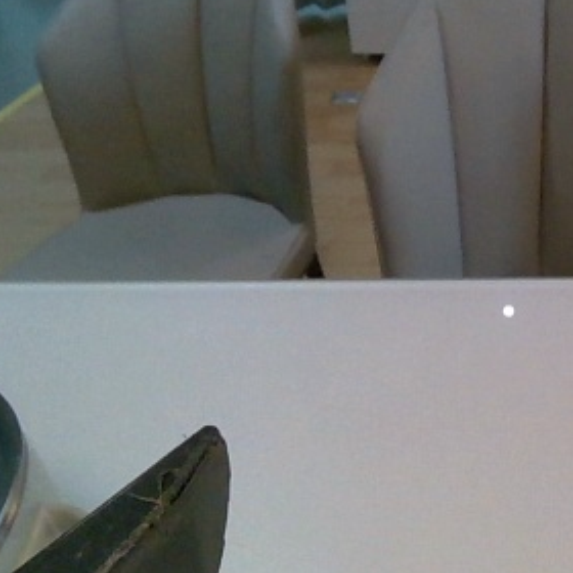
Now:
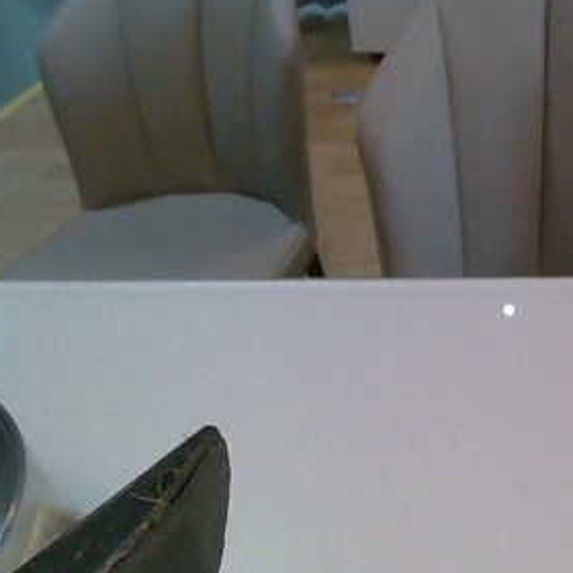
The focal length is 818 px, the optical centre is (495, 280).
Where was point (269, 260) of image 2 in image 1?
[268, 262]
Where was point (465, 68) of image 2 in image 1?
[464, 69]
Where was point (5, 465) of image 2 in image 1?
[6, 462]
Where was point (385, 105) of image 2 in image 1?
[385, 106]
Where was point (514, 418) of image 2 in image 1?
[514, 418]
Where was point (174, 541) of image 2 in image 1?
on the gripper
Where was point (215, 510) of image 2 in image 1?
on the gripper
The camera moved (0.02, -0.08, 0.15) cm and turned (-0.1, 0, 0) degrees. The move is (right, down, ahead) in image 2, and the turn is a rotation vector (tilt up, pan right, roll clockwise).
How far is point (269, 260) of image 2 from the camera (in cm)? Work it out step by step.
Match in image 1: (268, 262)
Lens distortion: small
With the camera's turn undone = (268, 262) rotated by (0.1, 0, 0) degrees = (268, 261)
Shift in x = 268 - 269 = -1 px, too small to triangulate
Depth: about 137.0 cm
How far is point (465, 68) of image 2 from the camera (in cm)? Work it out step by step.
Match in image 1: (464, 69)
Lens distortion: small
With the camera's turn undone = (464, 69) rotated by (0.1, 0, 0) degrees = (464, 67)
Shift in x = 464 - 465 = -1 px, too small to triangulate
Depth: about 101.4 cm
